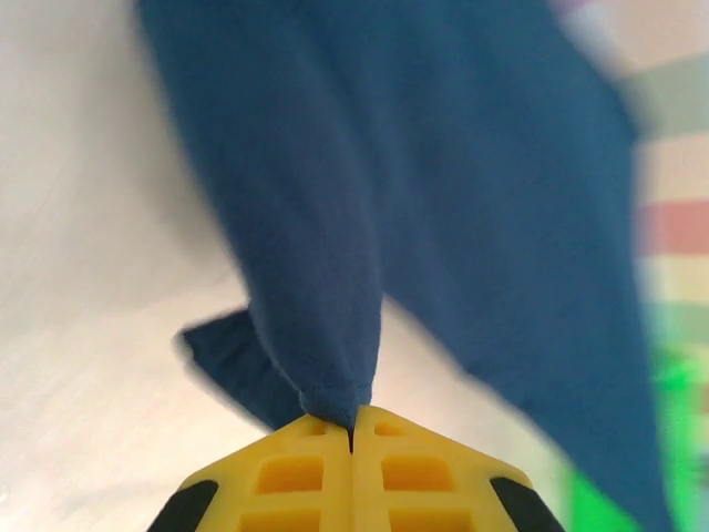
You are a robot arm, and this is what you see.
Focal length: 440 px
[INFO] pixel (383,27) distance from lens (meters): 0.30
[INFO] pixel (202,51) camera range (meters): 0.25
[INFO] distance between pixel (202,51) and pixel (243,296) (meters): 0.16
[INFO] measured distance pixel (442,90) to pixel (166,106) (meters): 0.20
